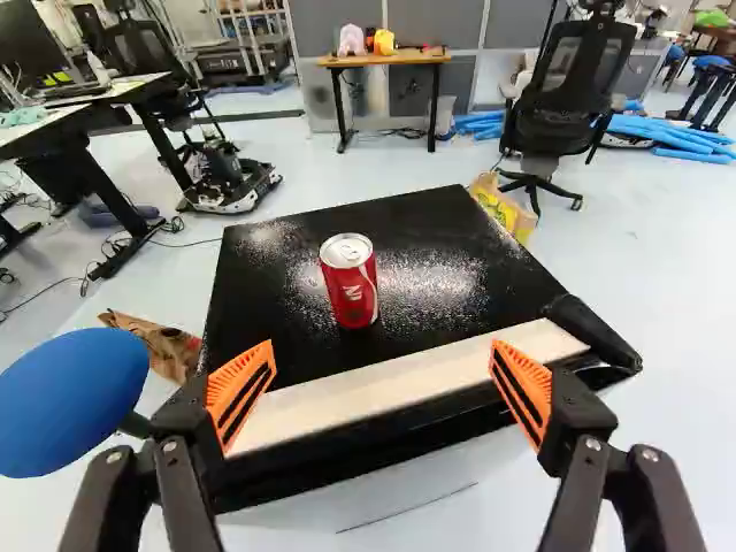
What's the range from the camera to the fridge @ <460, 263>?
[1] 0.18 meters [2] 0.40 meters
[2] 0.40 meters
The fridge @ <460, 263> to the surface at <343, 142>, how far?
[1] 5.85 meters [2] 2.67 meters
[2] 2.67 meters
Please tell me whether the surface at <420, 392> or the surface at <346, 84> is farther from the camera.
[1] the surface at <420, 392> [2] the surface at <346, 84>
[2] the surface at <346, 84>
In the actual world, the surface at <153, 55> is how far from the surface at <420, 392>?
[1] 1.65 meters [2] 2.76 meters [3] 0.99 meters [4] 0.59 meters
[2] 2.76 meters
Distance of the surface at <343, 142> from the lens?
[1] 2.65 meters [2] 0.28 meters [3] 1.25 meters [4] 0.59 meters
[1] 2.65 meters
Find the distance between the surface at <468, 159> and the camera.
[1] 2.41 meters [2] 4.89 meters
[1] 2.41 meters
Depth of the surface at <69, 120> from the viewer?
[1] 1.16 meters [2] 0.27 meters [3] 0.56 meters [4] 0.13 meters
[1] 1.16 meters
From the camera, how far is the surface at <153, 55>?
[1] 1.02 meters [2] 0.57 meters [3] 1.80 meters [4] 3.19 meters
[3] 1.80 meters
